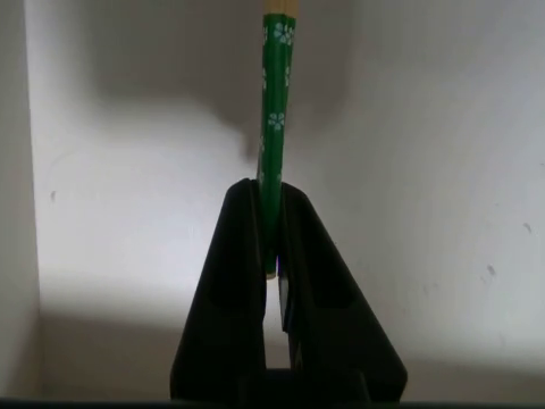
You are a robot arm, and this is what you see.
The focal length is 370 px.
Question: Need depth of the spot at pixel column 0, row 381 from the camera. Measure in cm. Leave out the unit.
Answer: 14.6

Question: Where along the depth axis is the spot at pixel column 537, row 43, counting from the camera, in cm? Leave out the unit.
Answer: 14.2

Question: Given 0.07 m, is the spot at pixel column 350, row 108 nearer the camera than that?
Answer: Nope.

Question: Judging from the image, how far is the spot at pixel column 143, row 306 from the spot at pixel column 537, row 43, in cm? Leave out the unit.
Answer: 20.0

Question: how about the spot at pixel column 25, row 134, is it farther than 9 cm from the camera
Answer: Yep.

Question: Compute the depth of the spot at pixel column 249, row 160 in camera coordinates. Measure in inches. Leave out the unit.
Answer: 6.0

